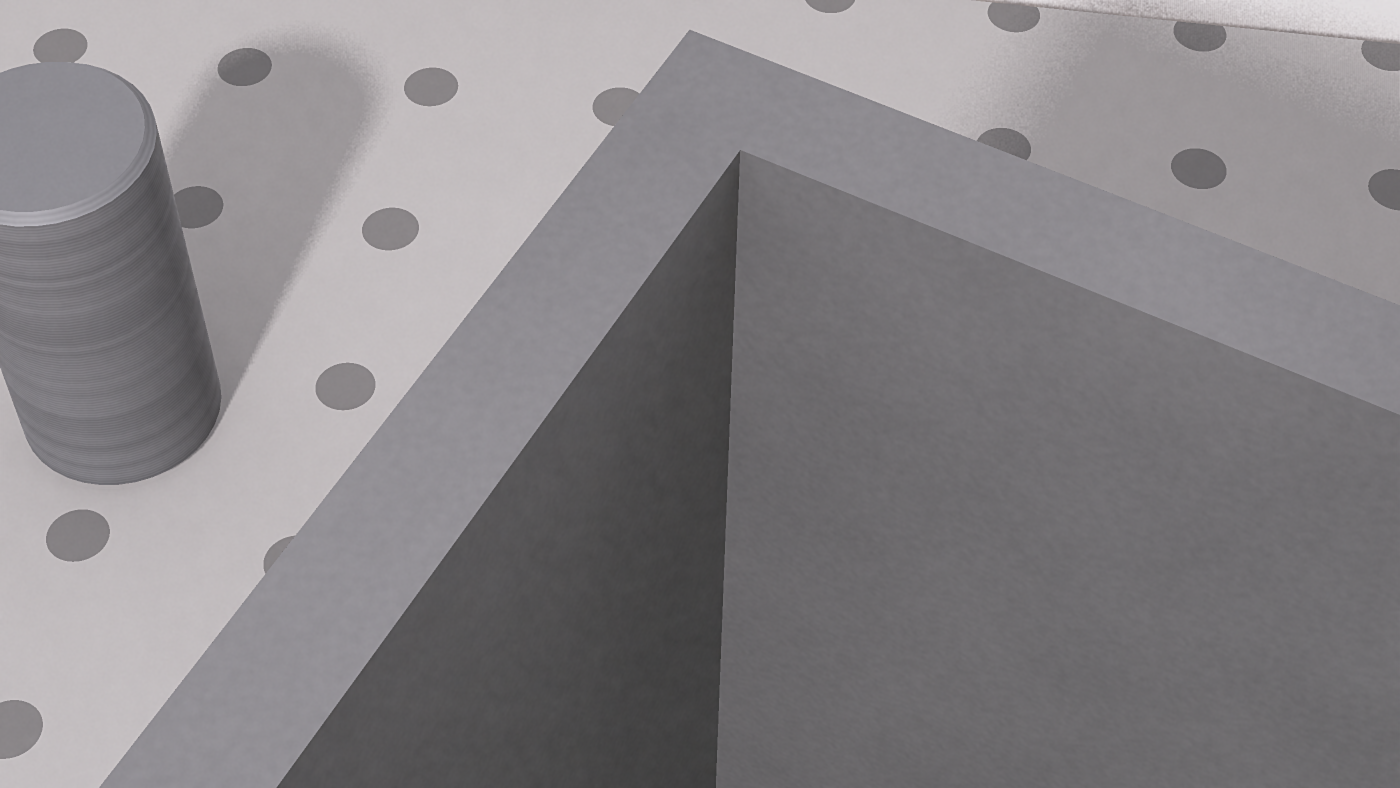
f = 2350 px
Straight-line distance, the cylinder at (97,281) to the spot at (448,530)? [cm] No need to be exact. ~19 centimetres
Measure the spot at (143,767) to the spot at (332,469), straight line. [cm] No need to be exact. ~22 centimetres
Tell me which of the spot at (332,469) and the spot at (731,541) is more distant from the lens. The spot at (332,469)
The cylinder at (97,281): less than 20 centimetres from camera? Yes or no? No
